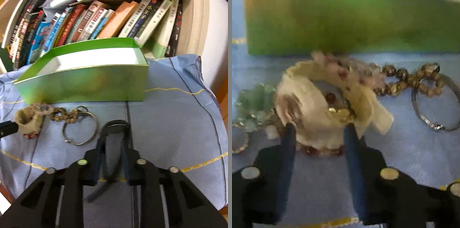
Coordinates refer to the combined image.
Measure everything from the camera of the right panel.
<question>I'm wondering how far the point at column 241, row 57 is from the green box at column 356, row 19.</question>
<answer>The real-world distance between the green box at column 356, row 19 and the point at column 241, row 57 is approximately 98 mm.</answer>
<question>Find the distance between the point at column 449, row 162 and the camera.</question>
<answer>The point at column 449, row 162 sits 188 mm from the camera.</answer>
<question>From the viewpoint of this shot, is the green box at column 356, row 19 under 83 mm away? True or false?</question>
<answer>false</answer>
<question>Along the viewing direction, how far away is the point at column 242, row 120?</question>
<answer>In this image, the depth of the point at column 242, row 120 is roughly 151 mm.</answer>
